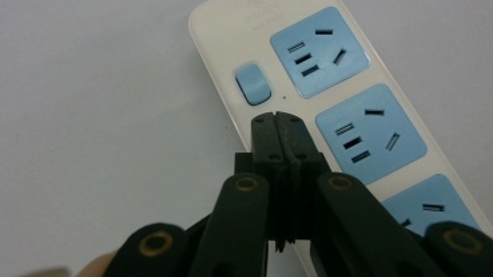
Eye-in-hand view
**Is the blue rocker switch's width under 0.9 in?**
Yes

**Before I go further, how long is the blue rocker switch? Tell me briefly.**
Approximately 0.8 in.

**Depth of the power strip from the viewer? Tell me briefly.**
The depth is 5.1 in.

